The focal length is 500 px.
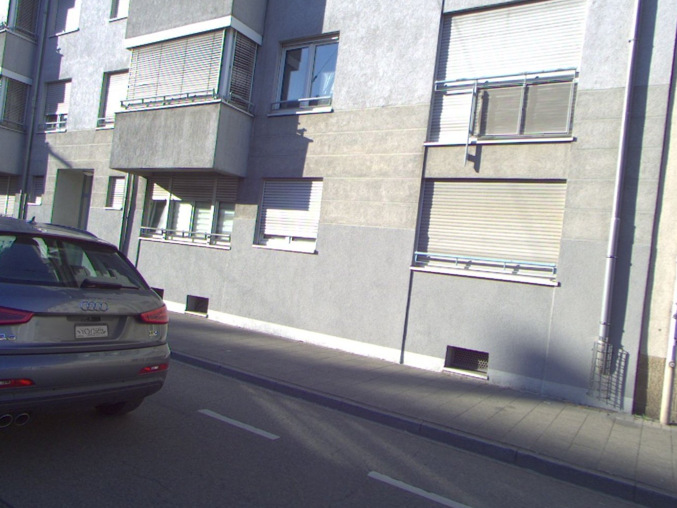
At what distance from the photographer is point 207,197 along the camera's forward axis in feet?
37.6

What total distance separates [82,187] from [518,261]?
13330 mm

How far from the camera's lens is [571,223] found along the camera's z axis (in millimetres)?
7007

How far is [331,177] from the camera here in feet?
31.0

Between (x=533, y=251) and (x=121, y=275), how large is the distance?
18.4 ft

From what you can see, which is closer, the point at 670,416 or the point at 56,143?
the point at 670,416

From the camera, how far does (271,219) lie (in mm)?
10333

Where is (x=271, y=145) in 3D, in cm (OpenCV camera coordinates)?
(-135, -210, 1040)

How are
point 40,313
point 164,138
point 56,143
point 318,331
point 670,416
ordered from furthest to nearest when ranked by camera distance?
point 56,143 > point 164,138 > point 318,331 > point 670,416 > point 40,313

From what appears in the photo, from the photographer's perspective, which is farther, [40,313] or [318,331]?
[318,331]

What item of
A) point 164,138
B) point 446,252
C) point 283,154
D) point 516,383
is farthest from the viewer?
point 164,138

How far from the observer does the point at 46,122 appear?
1603cm

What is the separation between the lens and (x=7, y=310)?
2858 millimetres

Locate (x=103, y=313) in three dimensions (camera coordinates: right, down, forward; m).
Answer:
(-1.47, 0.36, 3.24)

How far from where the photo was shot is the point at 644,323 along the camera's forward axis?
636cm

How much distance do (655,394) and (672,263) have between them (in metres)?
1.64

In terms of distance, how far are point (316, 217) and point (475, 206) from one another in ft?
10.2

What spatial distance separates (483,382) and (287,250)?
4.58m

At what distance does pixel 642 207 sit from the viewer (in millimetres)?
6543

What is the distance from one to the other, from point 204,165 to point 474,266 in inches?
222

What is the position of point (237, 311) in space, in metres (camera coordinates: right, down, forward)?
(-2.06, 1.14, 10.45)

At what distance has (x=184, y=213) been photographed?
12.1 m

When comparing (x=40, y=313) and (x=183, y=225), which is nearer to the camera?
(x=40, y=313)
